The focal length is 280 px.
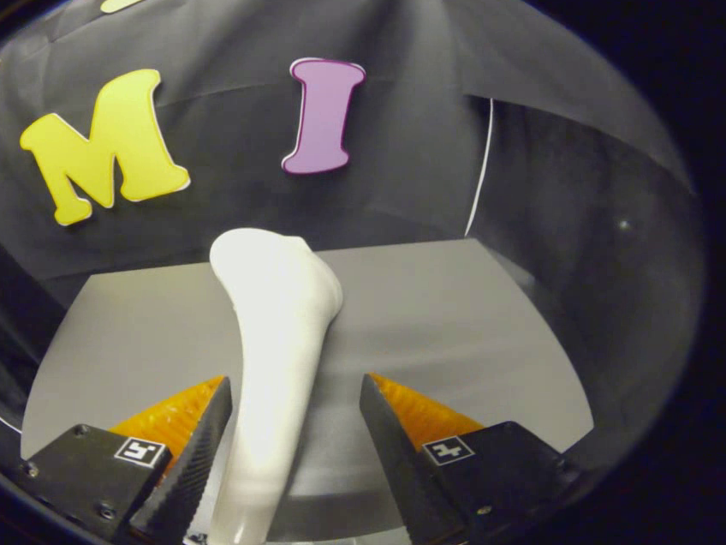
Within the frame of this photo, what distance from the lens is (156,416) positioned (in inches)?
2.97

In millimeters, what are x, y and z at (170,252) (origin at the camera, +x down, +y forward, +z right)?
(-57, 533, -434)

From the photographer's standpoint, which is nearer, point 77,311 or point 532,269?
point 77,311

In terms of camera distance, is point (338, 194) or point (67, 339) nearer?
point (67, 339)

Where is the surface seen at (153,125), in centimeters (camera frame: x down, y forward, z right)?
(-30.5, 31.9, -33.8)

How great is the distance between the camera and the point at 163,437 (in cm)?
6.4

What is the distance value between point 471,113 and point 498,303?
0.49 meters

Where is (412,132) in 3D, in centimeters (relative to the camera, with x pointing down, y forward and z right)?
(-35.2, 54.9, 12.7)

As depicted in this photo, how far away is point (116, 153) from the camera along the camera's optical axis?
31.1 centimetres

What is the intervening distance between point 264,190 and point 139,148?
283mm

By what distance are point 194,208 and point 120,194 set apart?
0.17m

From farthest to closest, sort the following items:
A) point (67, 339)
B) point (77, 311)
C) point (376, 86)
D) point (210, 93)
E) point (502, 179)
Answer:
point (502, 179) → point (376, 86) → point (210, 93) → point (77, 311) → point (67, 339)

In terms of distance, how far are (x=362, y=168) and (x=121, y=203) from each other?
1.778 ft

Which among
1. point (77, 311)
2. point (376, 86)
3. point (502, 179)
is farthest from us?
point (502, 179)

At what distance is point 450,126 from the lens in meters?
0.53

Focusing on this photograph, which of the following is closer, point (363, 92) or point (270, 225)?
point (363, 92)

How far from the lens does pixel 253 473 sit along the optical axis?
98 mm

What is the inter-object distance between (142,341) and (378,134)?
2.019ft

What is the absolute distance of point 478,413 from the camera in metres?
0.19

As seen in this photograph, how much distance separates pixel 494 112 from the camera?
18.98 inches

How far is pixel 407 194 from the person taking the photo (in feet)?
2.16

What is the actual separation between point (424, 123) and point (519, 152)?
222 mm

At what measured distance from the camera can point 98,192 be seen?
34.2 centimetres
